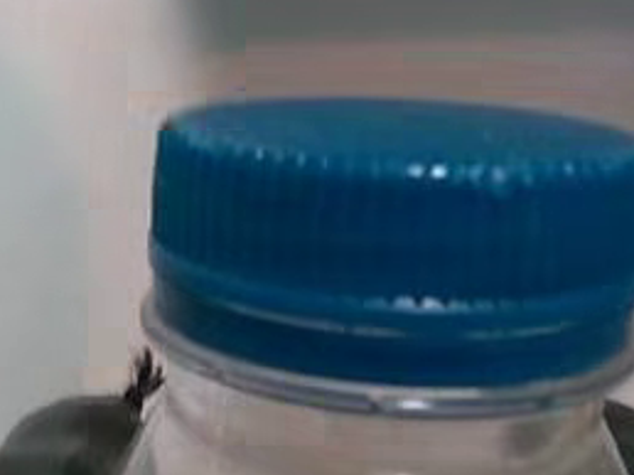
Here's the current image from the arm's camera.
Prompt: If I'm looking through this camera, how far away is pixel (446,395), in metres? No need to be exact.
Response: 0.06 metres

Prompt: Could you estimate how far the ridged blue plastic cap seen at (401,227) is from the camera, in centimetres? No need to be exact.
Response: 6 centimetres

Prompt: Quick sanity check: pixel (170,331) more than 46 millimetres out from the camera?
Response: Yes

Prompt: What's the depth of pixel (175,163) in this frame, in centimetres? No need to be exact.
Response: 7 centimetres

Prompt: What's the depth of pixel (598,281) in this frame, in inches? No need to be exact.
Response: 3 inches

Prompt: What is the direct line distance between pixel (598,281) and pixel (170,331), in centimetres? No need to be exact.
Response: 3 centimetres

